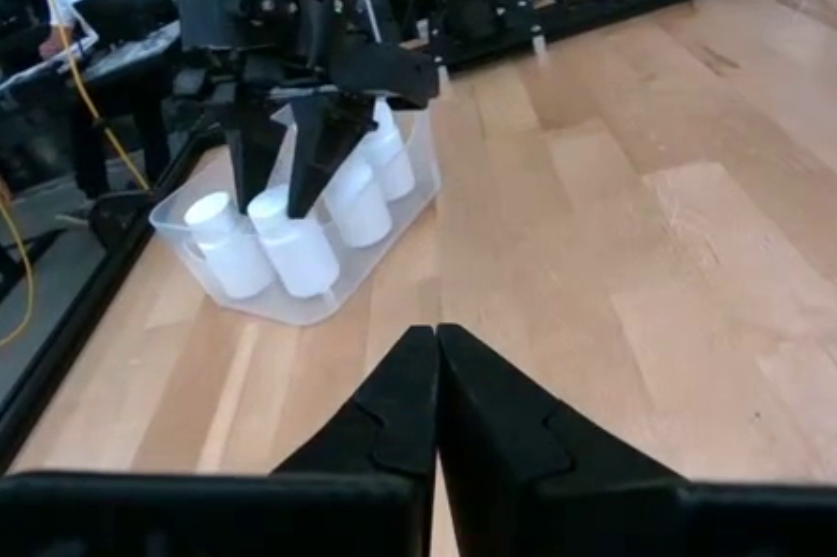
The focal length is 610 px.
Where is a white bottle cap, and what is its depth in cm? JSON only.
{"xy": [211, 216], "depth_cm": 41.8}
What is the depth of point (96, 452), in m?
0.370
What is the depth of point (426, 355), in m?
0.089
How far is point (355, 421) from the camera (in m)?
0.069
